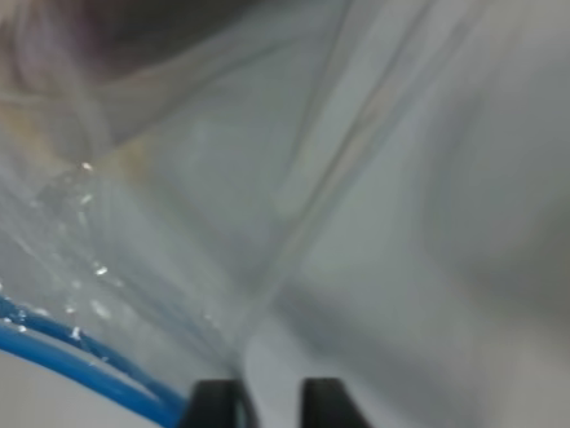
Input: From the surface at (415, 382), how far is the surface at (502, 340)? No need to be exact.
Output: Somewhere around 2 cm.
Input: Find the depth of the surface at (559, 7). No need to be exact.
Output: Roughly 14 cm from the viewpoint.
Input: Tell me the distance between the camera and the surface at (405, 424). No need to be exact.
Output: 16 cm or so.
